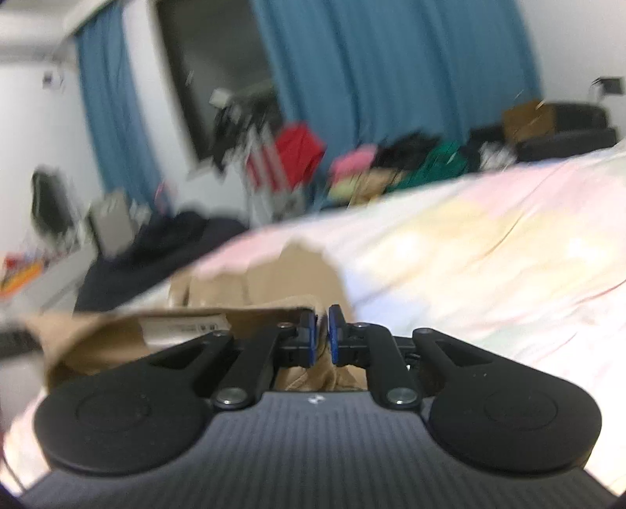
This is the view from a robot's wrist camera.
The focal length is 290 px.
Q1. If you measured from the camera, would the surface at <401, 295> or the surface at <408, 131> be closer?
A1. Looking at the surface at <401, 295> and the surface at <408, 131>, the camera sits closer to the surface at <401, 295>.

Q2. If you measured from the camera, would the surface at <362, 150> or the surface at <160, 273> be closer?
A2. Looking at the surface at <362, 150> and the surface at <160, 273>, the camera sits closer to the surface at <160, 273>.

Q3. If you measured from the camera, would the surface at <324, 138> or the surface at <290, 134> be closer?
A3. Looking at the surface at <324, 138> and the surface at <290, 134>, the camera sits closer to the surface at <290, 134>.

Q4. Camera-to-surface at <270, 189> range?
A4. From where the picture was taken, the surface at <270, 189> is about 1.31 m away.

